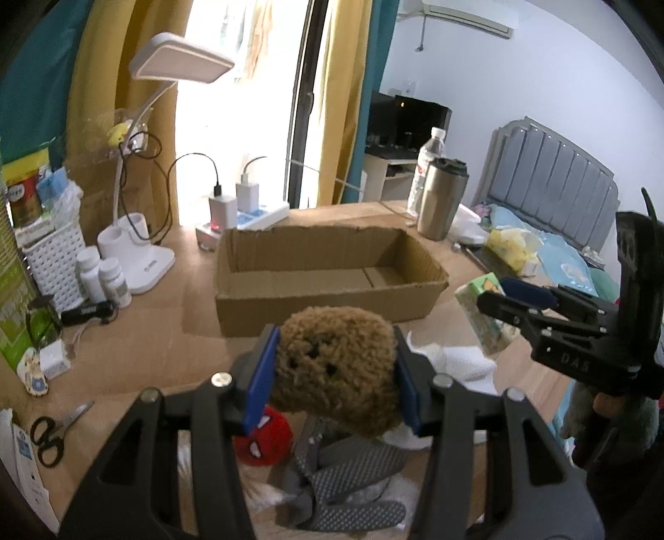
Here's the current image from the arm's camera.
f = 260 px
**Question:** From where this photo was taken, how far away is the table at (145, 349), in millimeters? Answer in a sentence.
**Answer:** Looking through the camera, the table at (145, 349) is about 214 mm away.

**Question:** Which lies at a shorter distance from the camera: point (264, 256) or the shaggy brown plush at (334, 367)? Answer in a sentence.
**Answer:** Between point (264, 256) and the shaggy brown plush at (334, 367), the one that comes first in depth is the shaggy brown plush at (334, 367).

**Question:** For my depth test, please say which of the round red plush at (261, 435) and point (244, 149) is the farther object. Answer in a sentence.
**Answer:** Out of the round red plush at (261, 435) and point (244, 149), the one further from the camera is point (244, 149).

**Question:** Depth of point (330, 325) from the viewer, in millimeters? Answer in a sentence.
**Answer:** From the viewpoint of this photo, point (330, 325) is 103 mm away.

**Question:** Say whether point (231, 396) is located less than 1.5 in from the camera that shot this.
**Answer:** No

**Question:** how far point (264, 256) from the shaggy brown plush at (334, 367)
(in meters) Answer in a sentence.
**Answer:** Point (264, 256) and the shaggy brown plush at (334, 367) sit about 0.263 m from each other.

